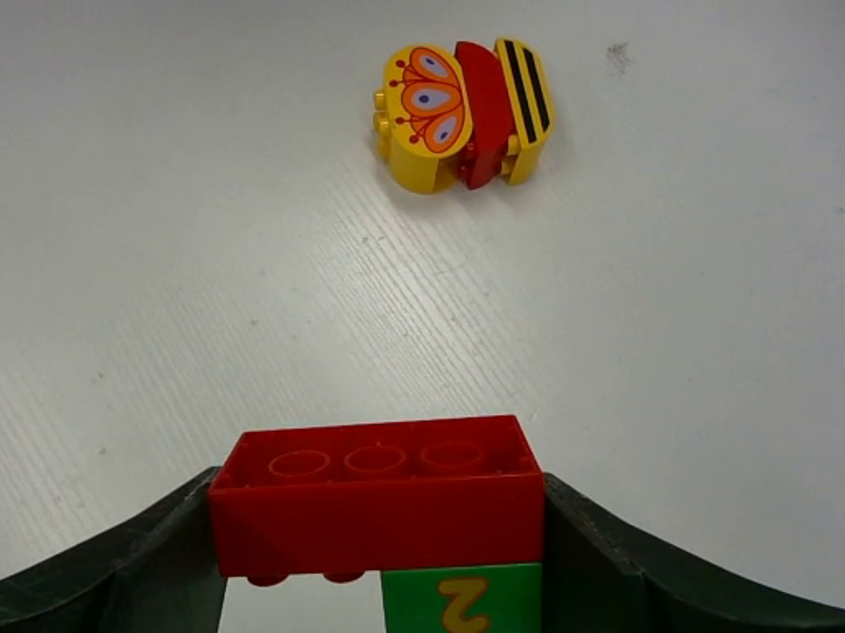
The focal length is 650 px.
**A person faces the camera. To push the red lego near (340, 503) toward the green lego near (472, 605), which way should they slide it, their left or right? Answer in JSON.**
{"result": "left"}

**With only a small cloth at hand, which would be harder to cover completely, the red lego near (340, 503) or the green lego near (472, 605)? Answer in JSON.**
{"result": "the red lego"}

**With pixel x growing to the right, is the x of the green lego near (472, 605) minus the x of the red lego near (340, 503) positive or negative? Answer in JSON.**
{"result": "positive"}

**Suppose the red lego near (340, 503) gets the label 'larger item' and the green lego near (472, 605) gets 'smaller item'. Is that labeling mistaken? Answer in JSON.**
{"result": "no"}

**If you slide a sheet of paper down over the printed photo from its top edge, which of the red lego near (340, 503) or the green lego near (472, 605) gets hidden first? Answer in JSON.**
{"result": "the red lego"}

